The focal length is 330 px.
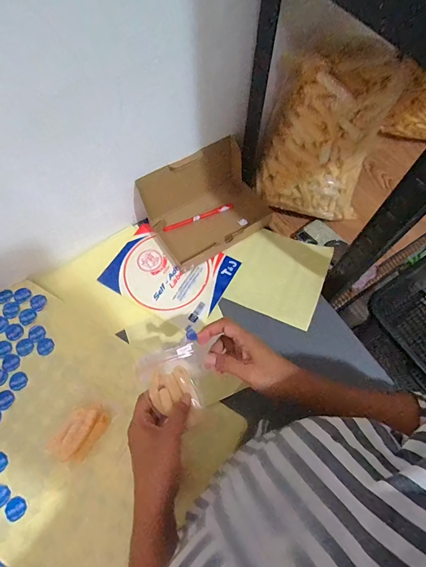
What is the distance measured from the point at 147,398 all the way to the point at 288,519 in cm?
22.3

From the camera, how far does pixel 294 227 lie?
26.50 inches

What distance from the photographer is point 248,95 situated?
19.67 inches

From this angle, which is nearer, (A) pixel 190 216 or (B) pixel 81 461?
(B) pixel 81 461

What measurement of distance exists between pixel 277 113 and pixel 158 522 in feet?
1.887

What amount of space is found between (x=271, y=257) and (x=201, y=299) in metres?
0.156

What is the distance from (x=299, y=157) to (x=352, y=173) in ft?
0.376

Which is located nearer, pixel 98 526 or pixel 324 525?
pixel 324 525

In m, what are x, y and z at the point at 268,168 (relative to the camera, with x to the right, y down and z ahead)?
(0.099, -0.205, 0.588)

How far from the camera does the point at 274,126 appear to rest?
54.5 cm

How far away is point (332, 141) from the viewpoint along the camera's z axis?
49.4 cm

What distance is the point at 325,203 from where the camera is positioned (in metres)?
0.609

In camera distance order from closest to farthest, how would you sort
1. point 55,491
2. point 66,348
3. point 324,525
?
point 324,525
point 55,491
point 66,348

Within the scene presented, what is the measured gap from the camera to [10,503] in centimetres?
45.6

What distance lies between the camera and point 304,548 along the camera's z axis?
0.702ft

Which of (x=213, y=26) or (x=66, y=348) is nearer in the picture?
(x=213, y=26)

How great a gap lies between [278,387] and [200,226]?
1.145 ft

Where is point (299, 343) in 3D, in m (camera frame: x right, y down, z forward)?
(0.144, 0.100, 0.546)

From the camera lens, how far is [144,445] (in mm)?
378

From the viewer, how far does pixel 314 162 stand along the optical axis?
526 millimetres

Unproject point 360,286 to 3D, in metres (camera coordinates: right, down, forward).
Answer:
(0.269, 0.005, 0.604)

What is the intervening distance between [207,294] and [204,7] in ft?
1.308

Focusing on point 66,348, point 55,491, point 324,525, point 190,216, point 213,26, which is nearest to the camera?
point 324,525
